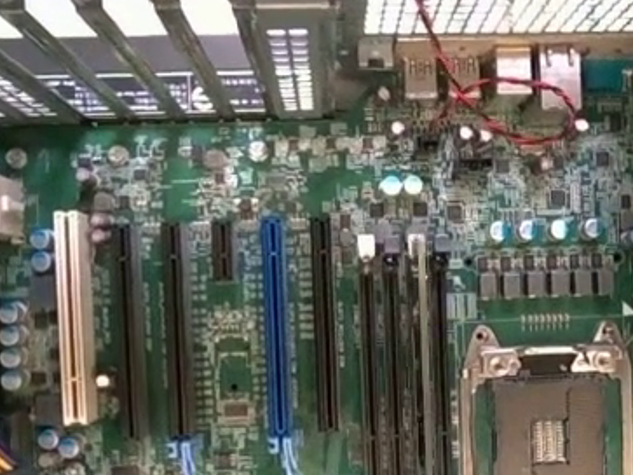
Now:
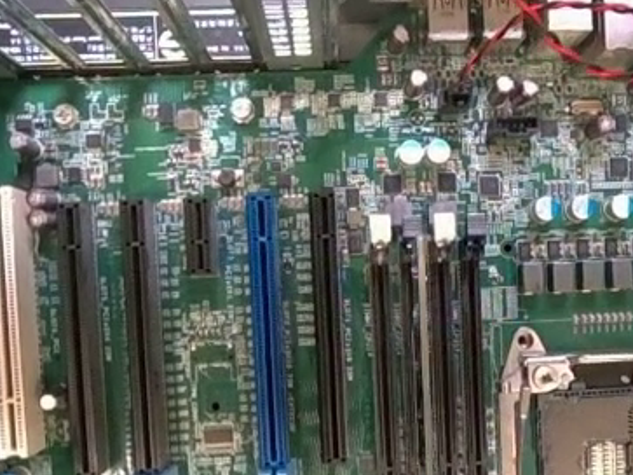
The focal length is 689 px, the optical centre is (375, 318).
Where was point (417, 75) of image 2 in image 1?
[396, 126]
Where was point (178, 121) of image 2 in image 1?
[207, 159]
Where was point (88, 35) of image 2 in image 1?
[136, 91]
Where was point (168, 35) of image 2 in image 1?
[199, 91]
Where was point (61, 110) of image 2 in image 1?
[115, 150]
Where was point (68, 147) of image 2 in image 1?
[119, 179]
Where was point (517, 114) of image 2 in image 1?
[476, 155]
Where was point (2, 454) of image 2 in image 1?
[67, 421]
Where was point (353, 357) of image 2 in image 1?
[344, 348]
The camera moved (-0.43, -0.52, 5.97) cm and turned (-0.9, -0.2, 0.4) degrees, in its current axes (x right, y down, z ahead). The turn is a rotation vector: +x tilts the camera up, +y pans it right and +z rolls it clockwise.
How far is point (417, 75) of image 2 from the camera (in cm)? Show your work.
Same point in image 1: (396, 126)
Lens distortion: small
With the camera's turn undone = (396, 126) rotated by (0.9, 0.2, -0.4) degrees = (397, 114)
Shift in y = 114 - 75 = 39 px
Pixels from centre = 114 - 318 = -204 px
Depth = (focal length · move down - pixels from centre · move ahead) / shift = (689 · (-0.52) - (-204) · 5.97) / 39 = (-358.28 - (-1217.88)) / 39 = 859.6 / 39 = 22.0 cm
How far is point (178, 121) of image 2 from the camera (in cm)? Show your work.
Same point in image 1: (207, 159)
Lens distortion: small
With the camera's turn undone = (207, 159) rotated by (0.9, 0.2, -0.4) degrees = (208, 149)
Shift in x = 208 - 178 = 30 px
Pixels from centre = 208 - 375 = -167 px
Depth = (focal length · move right - pixels from centre · move ahead) / shift = (689 · (-0.43) - (-167) · 5.97) / 30 = (-296.27 - (-996.99)) / 30 = 700.72 / 30 = 23.4 cm
